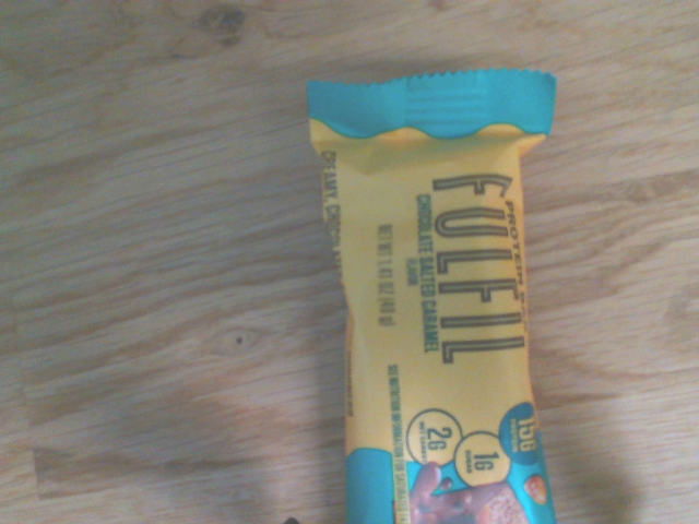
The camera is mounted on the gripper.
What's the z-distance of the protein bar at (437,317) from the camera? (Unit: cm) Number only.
14.7
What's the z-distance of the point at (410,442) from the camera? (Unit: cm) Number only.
14.6
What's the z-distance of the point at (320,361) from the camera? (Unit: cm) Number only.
16.8
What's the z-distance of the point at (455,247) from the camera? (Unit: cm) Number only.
14.8
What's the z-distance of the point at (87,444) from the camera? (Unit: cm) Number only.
16.8
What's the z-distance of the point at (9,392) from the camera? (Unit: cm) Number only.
17.0
